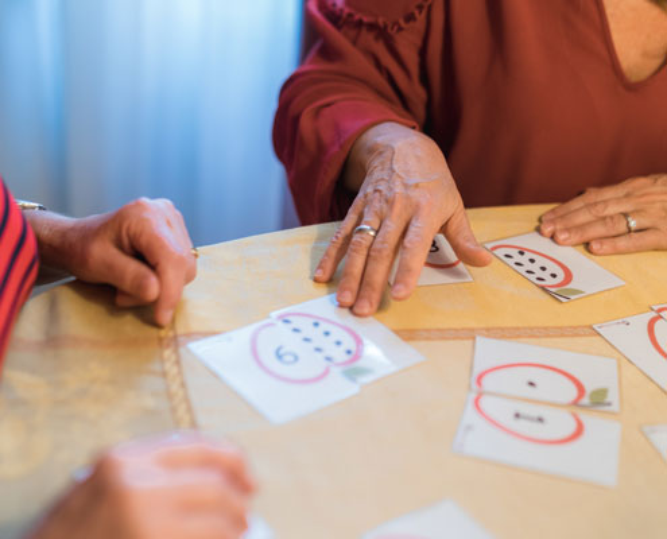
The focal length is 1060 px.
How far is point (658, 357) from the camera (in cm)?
87.6
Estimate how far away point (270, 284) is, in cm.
91.5
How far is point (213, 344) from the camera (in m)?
0.821
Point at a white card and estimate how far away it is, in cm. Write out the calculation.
Pixel: (539, 438)
Endpoints: (461, 421), (617, 456)
Size in pixels = √((617 − 461)² + (456 − 421)²) = 160 px
True size ≈ 11.5 cm
Distance = focal length × true size ÷ size in pixels = 1060 × 11.5 ÷ 160 = 76.2 cm
